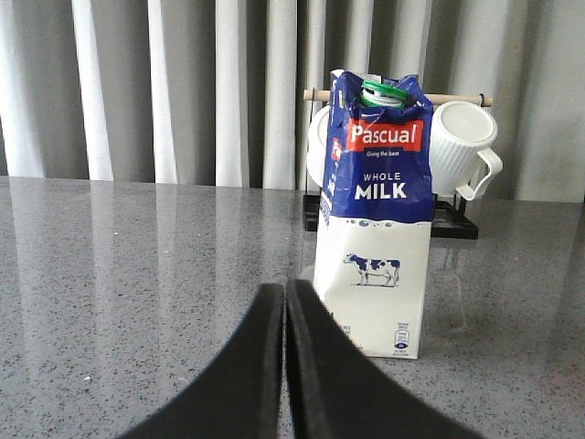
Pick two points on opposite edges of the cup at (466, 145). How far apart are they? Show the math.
Real size ≈ 11.9 cm
Opposite edges: (466, 102), (466, 199)
Size in the image = 199 - 102 = 97 px
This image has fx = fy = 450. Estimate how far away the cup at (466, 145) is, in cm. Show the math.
Distance from the camera = focal length × real size / size in the image = 450 × 11.9 / 97 = 55.2 cm
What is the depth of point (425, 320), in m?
0.385
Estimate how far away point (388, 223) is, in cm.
29.4
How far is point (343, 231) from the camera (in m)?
0.297
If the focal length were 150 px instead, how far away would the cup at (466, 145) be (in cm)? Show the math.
Distance from the camera = focal length × real size / size in the image = 150 × 11.9 / 97 = 18.4 cm
